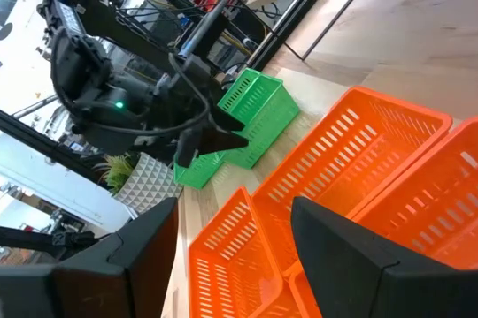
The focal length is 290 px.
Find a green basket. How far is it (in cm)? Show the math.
Position in the image: (193, 176)
Edges: (174, 180), (218, 166)
Apparent size = sqrt((218 - 174)**2 + (180 - 166)**2) = 46 px
Actual size ~ 9.8 cm
Depth = focal length * actual size / apparent size = 290 * 9.8 / 46 = 61.8 cm
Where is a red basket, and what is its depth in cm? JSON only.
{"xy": [376, 132], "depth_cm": 28.9}
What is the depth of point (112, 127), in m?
0.33
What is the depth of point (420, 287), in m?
0.05
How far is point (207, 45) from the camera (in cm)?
126.3
